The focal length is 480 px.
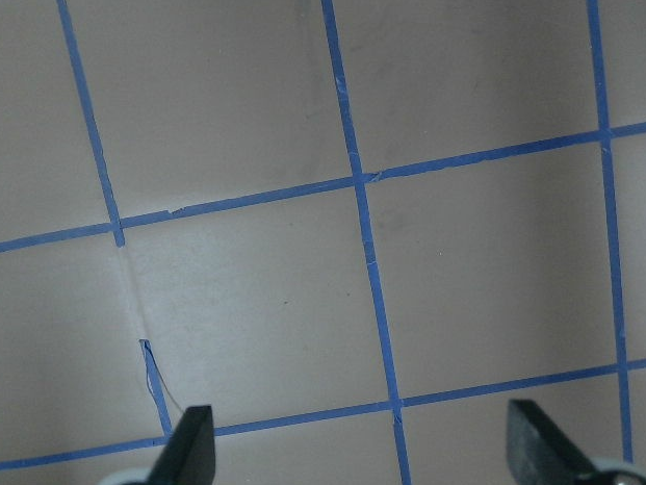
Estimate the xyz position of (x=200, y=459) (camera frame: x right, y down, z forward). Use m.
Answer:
(-0.033, 0.058, 0.130)

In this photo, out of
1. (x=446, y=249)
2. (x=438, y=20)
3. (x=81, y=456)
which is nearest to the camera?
(x=438, y=20)

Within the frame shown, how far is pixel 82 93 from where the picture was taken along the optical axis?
0.46m

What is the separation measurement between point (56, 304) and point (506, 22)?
1.722 ft

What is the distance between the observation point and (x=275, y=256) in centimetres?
49.1

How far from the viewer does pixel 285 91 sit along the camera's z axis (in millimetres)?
459

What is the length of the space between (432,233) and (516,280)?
100mm

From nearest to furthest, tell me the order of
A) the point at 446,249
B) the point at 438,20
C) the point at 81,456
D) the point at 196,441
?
the point at 196,441 → the point at 438,20 → the point at 446,249 → the point at 81,456

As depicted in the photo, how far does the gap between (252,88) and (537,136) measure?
0.908ft

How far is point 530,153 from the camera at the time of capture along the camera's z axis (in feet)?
1.53

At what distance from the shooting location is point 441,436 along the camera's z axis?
531 millimetres

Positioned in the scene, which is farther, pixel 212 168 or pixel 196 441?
pixel 212 168

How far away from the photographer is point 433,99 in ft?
1.50

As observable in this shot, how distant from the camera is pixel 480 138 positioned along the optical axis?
0.47 meters

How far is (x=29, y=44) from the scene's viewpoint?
17.78 inches

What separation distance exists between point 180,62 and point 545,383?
494 mm

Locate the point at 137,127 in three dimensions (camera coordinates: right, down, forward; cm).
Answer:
(-17.9, -11.1, 46.7)

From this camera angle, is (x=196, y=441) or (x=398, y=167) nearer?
(x=196, y=441)

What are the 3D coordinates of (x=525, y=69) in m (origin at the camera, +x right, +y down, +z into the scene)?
(0.190, -0.162, 0.452)

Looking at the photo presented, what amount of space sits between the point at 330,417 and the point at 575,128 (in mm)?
386

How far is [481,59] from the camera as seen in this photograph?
451 mm

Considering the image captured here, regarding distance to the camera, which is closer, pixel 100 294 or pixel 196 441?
pixel 196 441

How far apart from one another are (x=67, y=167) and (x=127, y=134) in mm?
70
